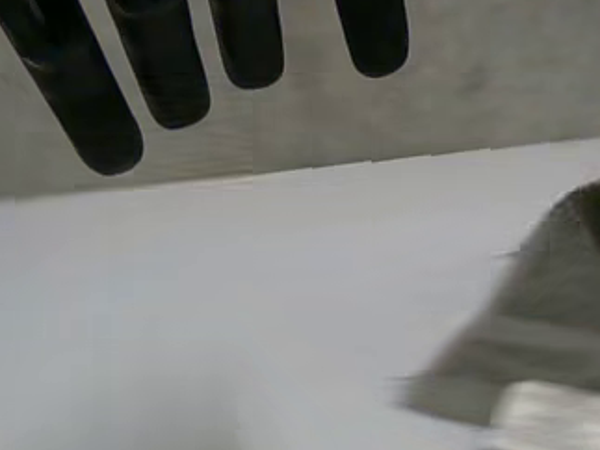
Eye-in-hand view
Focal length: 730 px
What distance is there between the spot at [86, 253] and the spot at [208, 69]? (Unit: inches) ~8.8 inches
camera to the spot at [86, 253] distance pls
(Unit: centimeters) ~51.4 centimeters
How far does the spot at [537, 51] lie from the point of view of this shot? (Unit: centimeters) ~73.1 centimeters
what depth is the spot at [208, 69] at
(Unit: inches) ~26.0 inches
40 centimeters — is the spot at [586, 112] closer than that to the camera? nope
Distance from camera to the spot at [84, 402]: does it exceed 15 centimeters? yep
